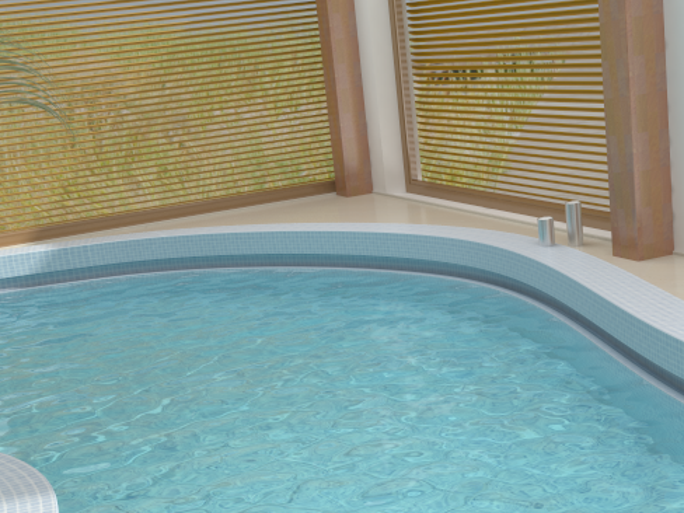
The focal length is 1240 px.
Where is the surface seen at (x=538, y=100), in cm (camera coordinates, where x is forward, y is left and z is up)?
(1076, -169, 133)

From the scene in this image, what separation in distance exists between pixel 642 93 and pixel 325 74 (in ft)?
17.1

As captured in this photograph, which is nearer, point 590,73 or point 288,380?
point 288,380

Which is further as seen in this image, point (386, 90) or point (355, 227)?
point (386, 90)

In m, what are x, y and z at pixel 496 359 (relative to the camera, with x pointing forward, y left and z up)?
(7.40, -0.92, -0.62)

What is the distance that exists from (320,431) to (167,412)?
1067 mm

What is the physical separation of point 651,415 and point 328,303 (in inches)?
143

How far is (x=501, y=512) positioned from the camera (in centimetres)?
516

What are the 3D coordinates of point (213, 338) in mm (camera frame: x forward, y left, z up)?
(8662, 897, -575)

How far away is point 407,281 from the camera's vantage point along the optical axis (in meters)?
9.85

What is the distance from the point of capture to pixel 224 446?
636 cm

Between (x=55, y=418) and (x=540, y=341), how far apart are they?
9.75ft

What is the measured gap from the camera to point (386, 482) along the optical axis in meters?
5.62

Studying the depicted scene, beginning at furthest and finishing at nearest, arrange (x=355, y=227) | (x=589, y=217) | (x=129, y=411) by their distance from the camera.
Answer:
(x=355, y=227)
(x=589, y=217)
(x=129, y=411)

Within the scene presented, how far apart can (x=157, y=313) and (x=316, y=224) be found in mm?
1898

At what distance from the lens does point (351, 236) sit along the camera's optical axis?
411 inches

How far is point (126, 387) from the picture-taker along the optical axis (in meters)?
7.65

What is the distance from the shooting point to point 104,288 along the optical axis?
10.9 metres

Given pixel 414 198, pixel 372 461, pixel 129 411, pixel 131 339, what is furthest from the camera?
pixel 414 198

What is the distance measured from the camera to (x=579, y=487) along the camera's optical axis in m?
5.34

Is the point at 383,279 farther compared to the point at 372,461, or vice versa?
the point at 383,279

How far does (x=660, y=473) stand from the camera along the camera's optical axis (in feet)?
17.7

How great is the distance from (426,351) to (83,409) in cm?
213
